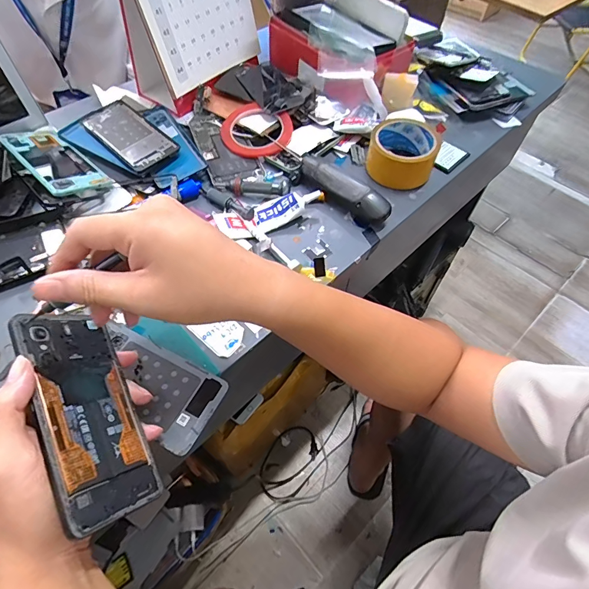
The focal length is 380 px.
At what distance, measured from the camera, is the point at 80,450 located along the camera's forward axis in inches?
10.31

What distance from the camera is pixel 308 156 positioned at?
1.749ft

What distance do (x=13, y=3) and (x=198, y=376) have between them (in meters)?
0.86

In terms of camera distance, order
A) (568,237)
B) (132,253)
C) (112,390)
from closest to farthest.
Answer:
(132,253)
(112,390)
(568,237)

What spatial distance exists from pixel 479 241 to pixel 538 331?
40.5 centimetres

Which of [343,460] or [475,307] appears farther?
[475,307]

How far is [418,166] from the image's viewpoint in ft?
1.66

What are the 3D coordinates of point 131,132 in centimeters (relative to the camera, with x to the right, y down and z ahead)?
(-23.5, -23.3, 54.5)

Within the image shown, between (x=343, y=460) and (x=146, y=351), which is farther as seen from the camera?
(x=343, y=460)

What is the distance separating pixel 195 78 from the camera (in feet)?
1.95

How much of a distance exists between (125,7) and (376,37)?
39.1cm

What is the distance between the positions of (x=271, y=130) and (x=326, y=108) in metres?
0.09

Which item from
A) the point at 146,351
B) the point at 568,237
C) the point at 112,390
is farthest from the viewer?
the point at 568,237

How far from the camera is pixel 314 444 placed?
103.1cm

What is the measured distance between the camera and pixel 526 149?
1783mm

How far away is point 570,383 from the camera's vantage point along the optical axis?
0.945 ft

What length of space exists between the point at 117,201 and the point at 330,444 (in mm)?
818

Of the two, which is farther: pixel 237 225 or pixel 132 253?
pixel 237 225

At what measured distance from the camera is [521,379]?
30.8 cm

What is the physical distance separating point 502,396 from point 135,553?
2.326ft

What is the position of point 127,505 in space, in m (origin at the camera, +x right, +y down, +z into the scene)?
(-0.118, 0.149, 0.267)

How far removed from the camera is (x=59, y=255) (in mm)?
252

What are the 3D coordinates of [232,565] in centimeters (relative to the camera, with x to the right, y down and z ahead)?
(-14.3, 62.4, 87.0)
